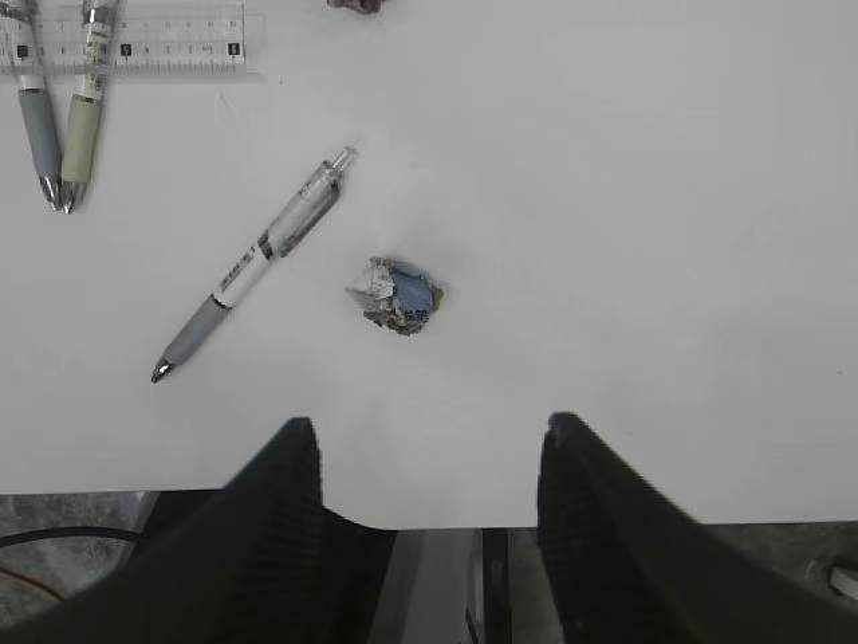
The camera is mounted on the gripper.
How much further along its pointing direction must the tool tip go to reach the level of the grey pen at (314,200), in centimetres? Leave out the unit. 19.3
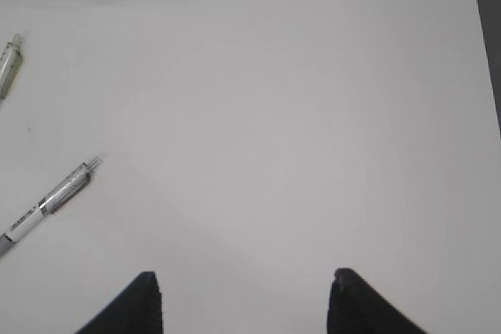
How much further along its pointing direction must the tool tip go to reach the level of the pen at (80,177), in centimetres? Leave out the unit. 24.6
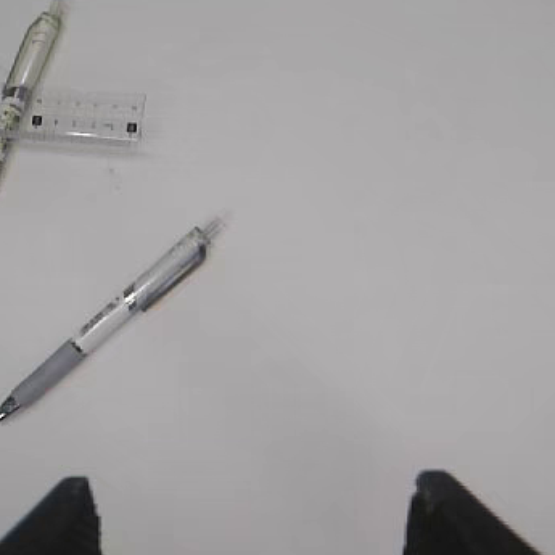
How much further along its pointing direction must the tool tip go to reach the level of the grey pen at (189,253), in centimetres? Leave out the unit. 27.2
